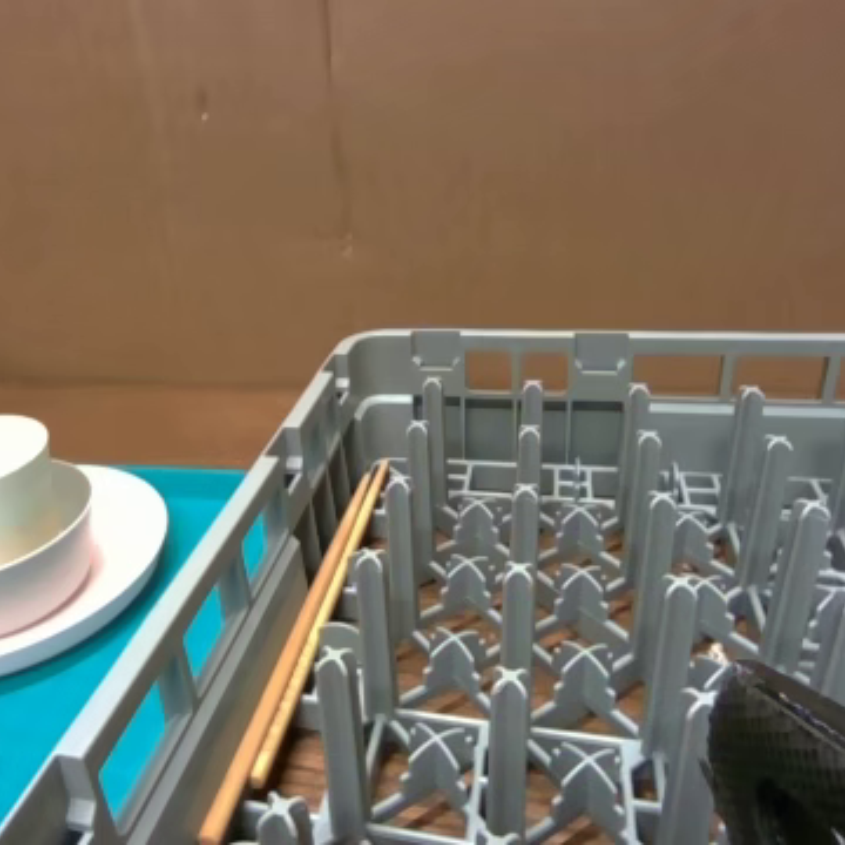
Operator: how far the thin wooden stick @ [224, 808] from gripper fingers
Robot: 7.6 in
